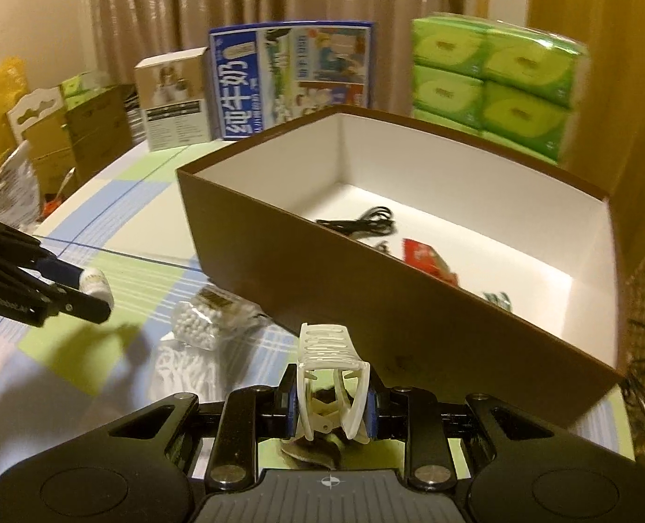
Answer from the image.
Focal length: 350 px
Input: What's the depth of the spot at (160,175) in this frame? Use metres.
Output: 0.542
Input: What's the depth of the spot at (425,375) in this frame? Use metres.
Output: 0.208
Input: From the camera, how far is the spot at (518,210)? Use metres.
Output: 0.344
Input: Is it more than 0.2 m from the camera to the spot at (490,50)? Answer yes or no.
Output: yes
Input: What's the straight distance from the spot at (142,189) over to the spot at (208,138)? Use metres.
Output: 0.194
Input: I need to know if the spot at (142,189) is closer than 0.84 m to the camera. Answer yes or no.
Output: yes
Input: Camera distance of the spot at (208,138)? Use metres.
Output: 0.636
